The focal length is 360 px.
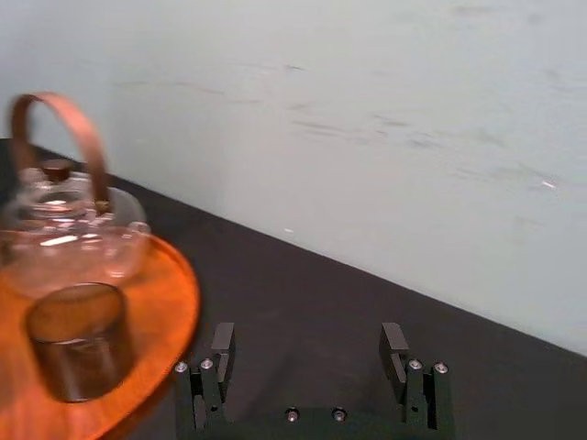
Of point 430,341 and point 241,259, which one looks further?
point 241,259

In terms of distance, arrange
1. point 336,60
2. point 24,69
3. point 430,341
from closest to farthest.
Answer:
point 430,341 < point 336,60 < point 24,69

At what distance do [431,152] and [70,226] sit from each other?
35.4 cm

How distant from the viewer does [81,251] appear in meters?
0.330

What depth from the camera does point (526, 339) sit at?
36.5 centimetres

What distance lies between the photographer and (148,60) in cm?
51.8

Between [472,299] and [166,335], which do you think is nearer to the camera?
[166,335]

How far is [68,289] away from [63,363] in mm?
71

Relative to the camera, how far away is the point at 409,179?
0.386m

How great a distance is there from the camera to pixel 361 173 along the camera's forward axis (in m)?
0.412

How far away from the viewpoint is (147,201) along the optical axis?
57.4 cm

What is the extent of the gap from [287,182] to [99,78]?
0.380 meters

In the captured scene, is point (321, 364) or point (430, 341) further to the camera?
point (430, 341)

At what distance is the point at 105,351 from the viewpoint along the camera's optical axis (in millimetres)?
253

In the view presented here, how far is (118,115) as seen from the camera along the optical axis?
1.944 ft

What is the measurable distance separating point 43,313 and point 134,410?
0.336 ft

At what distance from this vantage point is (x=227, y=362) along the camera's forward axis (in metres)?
0.158

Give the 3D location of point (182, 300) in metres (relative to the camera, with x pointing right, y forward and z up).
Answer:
(-0.115, 0.364, -0.075)

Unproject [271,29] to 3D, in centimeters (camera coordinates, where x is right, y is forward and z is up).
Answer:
(-2.7, 40.5, 22.1)

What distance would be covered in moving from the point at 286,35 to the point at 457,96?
0.640 ft

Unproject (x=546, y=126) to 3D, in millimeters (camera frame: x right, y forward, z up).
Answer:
(215, 308, 85)

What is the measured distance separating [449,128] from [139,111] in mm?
457

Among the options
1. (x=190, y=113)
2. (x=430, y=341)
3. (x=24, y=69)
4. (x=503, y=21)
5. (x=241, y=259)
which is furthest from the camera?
(x=24, y=69)
